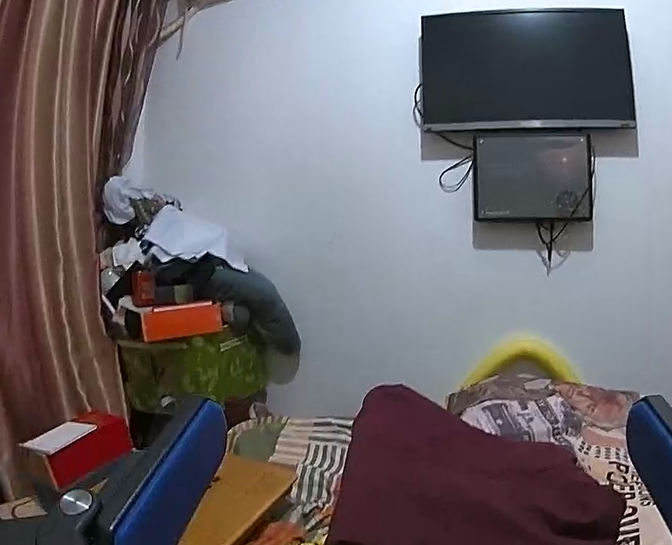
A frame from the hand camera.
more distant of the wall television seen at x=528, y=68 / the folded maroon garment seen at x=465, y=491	wall television
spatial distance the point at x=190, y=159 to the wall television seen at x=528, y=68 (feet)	5
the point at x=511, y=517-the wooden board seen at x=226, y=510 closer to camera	point at x=511, y=517
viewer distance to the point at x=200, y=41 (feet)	6
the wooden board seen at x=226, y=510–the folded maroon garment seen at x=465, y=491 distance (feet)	2
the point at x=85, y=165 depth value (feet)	5
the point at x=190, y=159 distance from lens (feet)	7
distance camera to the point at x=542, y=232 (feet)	5
